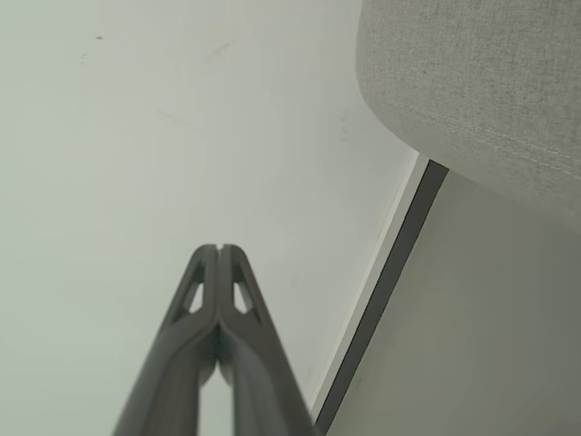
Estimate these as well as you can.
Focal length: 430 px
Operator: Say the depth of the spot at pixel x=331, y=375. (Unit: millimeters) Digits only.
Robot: 877
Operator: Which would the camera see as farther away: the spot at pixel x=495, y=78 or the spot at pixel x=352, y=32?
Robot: spot at pixel x=352, y=32
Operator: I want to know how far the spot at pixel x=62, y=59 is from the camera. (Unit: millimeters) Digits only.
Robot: 551
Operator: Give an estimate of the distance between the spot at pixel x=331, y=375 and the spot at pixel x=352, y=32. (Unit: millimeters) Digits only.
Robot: 641
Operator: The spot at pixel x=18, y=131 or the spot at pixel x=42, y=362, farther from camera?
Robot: spot at pixel x=42, y=362
